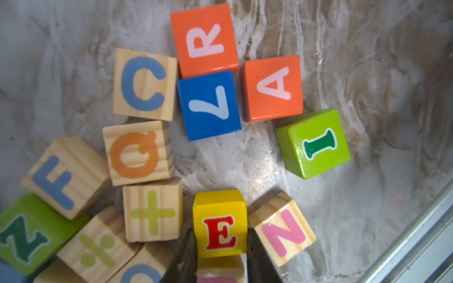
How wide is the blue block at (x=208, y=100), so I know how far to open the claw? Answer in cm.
around 2.9 centimetres
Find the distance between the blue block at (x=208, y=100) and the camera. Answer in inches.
around 3.2 inches
